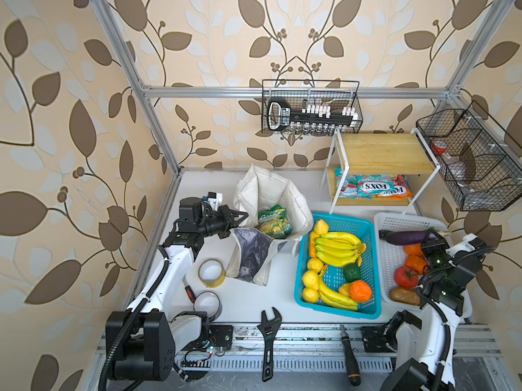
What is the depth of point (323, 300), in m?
0.811
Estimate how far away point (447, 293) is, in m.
0.581
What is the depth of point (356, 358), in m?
0.712
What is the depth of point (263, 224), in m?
0.911
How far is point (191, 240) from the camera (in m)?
0.595
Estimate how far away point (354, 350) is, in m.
0.734
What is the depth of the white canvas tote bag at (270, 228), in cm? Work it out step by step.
Endpoints: (265, 283), (276, 173)
True size ≈ 40.2 cm
Size in pixels = √((276 - 265)² + (283 - 173)²) = 111 px
Focal length ≈ 240 px
Distance = focal length · true size / size in pixels = 240 · 40.2 / 111 = 86.9 cm
